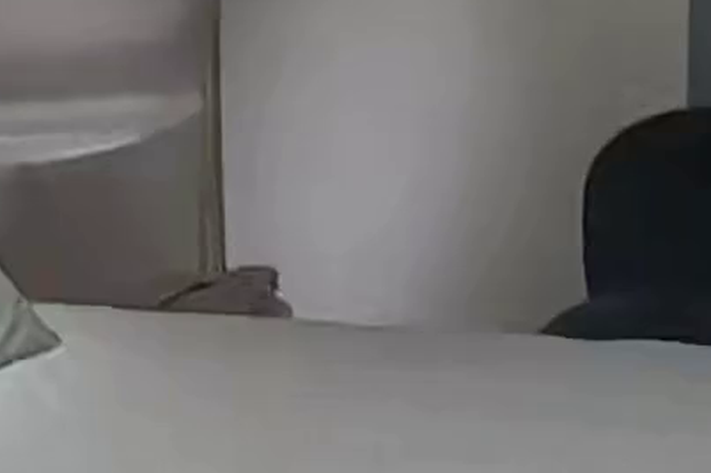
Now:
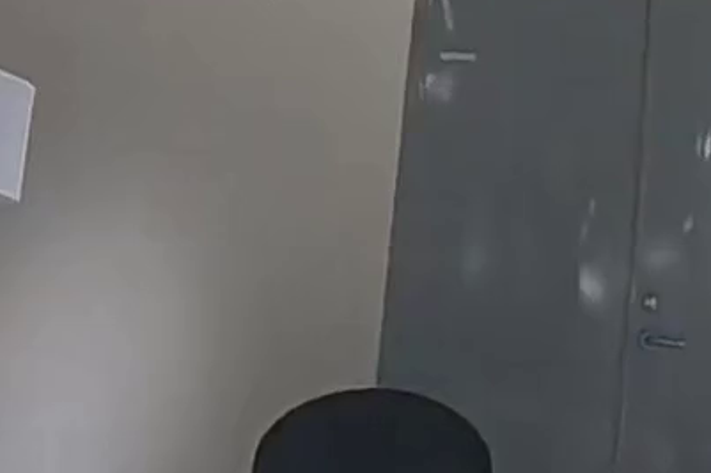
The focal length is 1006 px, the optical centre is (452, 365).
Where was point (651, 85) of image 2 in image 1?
out of view
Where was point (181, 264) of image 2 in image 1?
[470, 2]
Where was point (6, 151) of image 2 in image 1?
out of view
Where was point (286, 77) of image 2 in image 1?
out of view
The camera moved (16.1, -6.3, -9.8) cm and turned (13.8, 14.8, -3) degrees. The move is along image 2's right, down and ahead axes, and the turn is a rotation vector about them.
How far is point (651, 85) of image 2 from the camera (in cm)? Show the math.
Same point in image 1: out of view, so can't triangulate
Depth by eye ≈ 288.8 cm
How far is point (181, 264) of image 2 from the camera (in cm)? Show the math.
Same point in image 1: (470, 2)
Lens distortion: too large to triangulate
Depth by eye ≈ 282.1 cm
